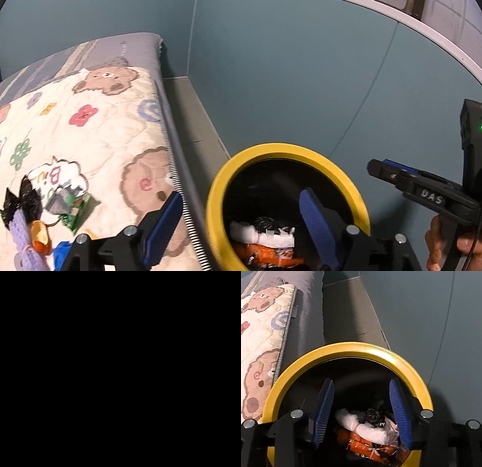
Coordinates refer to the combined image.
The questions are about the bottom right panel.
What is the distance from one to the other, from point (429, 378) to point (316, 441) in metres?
0.413

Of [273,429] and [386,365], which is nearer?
[273,429]

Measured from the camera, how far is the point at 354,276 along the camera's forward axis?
1559 mm

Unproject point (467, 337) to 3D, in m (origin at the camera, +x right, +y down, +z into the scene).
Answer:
(0.162, -0.041, 0.209)

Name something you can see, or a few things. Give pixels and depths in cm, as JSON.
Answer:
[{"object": "orange wrapper", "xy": [368, 447], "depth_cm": 37.8}, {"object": "bed", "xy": [307, 274], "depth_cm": 77.7}, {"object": "bin", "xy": [344, 351], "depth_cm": 30.0}]

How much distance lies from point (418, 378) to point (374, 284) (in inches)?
32.22

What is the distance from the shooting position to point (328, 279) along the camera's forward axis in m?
1.546

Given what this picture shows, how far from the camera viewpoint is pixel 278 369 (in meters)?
0.358

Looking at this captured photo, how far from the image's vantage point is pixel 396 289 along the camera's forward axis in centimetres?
49.4

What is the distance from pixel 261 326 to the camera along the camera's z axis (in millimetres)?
450

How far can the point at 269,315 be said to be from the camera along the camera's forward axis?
0.477m

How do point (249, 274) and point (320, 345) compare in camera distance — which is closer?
point (320, 345)

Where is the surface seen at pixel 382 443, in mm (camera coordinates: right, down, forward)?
(50, 184, 369)

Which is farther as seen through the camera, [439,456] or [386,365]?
[386,365]

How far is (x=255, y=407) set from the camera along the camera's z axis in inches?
11.46

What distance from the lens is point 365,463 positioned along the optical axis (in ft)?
1.208

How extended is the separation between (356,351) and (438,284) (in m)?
0.193

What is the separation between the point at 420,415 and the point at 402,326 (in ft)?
1.756
